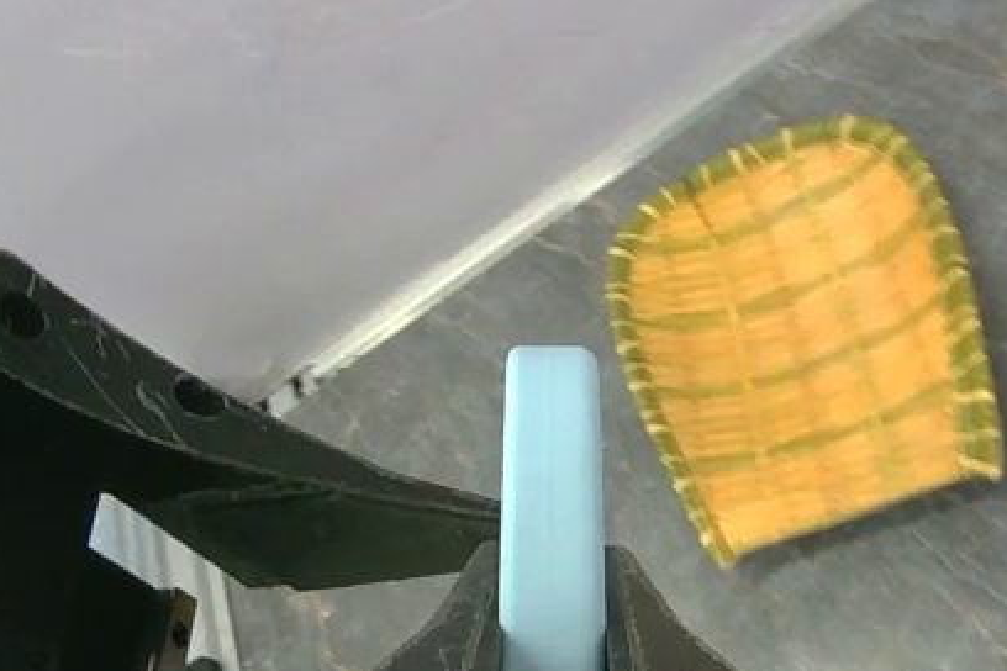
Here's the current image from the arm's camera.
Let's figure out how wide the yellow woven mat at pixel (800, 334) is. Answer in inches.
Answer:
6.3
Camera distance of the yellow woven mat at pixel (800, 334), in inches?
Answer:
18.7
